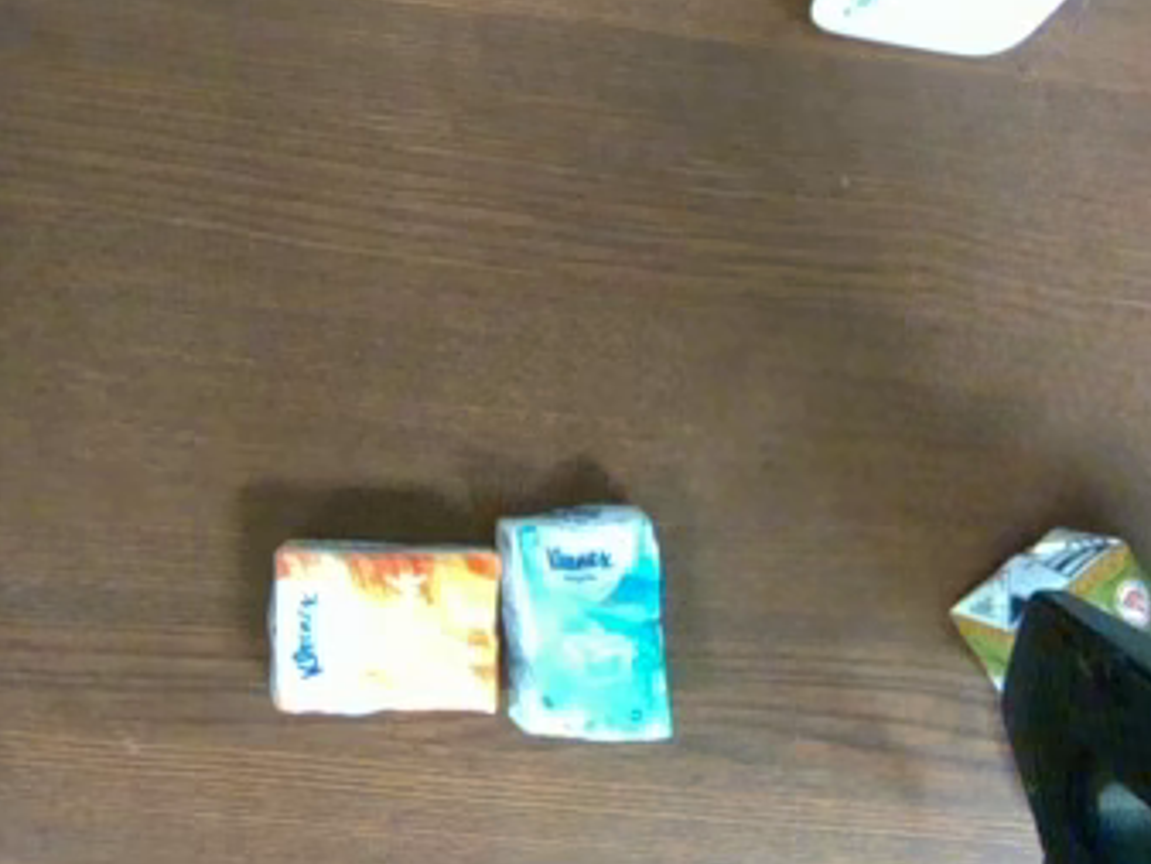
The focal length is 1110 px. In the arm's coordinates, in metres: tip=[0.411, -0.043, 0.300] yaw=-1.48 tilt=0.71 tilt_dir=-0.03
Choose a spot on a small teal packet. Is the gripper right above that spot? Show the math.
Small teal packet: pixel (578, 554)
Spot straight below the gripper: (386, 579)
Error right in the picture ≈ 0.064 m
Error up in the picture ≈ 0.008 m
Picture right, in the arm's axes = (cos(yaw), sin(yaw)) = (cos(-1.48), sin(-1.48)) = (0.091, -0.996)
Picture up, in the arm's axes = (-sin(yaw), cos(yaw)) = (0.996, 0.091)
Move = error right * picture right + error up * picture up = 0.064 * (0.091, -0.996) + 0.008 * (0.996, 0.091) = (0.014, -0.063) m
Goal = tip + move = (0.411, -0.043) + (0.014, -0.063) = (0.425, -0.106) m
Distance to move = sqrt(0.014^2 + (-0.063)^2) = 0.065 m
Lined up (within 0.02 m)? 0.065 >= 0.02, so no
